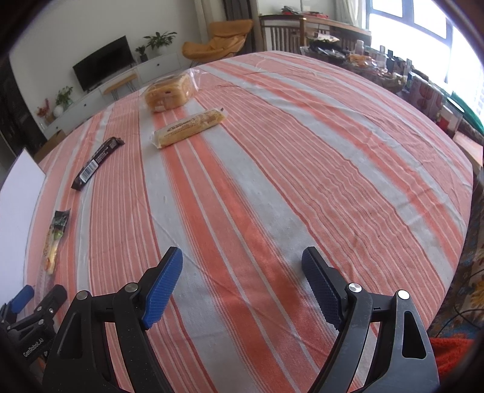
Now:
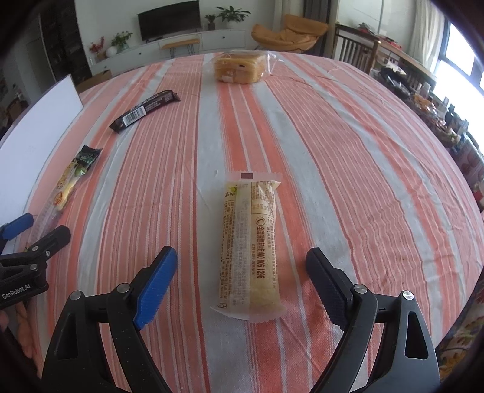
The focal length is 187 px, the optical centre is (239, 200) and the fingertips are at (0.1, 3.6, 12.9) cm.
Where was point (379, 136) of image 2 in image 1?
[314, 107]
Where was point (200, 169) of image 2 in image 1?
[151, 200]
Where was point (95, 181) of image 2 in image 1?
[73, 239]
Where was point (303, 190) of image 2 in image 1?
[243, 186]
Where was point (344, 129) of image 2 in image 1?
[276, 114]
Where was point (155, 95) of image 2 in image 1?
[101, 146]
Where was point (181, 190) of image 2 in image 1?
[141, 223]
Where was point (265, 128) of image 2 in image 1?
[199, 143]
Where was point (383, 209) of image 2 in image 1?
[332, 173]
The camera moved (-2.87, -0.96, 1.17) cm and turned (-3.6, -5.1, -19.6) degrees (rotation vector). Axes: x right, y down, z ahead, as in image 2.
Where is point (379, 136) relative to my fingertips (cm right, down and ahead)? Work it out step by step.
In image 1: (314, 107)
Lens distortion: too large to triangulate
Estimated depth ≈ 19.6 cm
Right of the camera ≈ 19.5 cm
Down from the camera ≈ -9.0 cm
Offset = (right, down, depth) - fingertips = (19.5, -9.0, 19.6) - (0.1, 3.6, 12.9) = (19.4, -12.6, 6.7) cm
Between the fingers? no
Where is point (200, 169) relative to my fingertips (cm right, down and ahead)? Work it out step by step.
In image 1: (151, 200)
Lens distortion: too large to triangulate
Estimated depth ≈ 16.0 cm
Right of the camera = (x - centre x) * depth / focal length = (200 - 239) * 16.0 / 187 = -3.3 cm
Down from the camera = (y - centre y) * depth / focal length = (169 - 200) * 16.0 / 187 = -2.7 cm
Offset = (right, down, depth) - fingertips = (-3.3, -2.7, 16.0) - (0.1, 3.6, 12.9) = (-3.4, -6.3, 3.1) cm
Between the fingers? no
